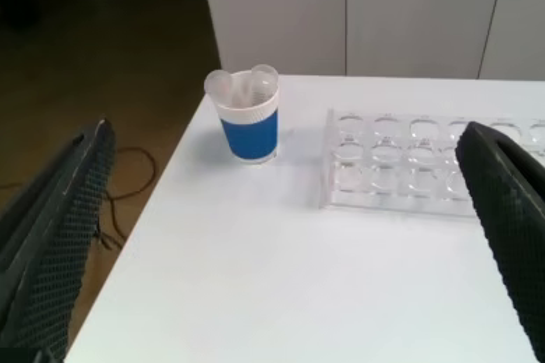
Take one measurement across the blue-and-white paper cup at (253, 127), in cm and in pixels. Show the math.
Physical size ≈ 6.1 cm
Edge pixels: (225, 134), (277, 123)
Apparent size = √((277 - 225)² + (134 - 123)²) = 53 px
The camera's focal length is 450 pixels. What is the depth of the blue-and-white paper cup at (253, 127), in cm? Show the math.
Distance = focal length · physical size / apparent size = 450 · 6.1 / 53 = 51.8 cm
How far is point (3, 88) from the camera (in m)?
2.369
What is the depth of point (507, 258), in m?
0.097
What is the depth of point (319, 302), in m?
0.407
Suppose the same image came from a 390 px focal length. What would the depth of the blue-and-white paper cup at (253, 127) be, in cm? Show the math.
Distance = focal length · physical size / apparent size = 390 · 6.1 / 53 = 44.9 cm
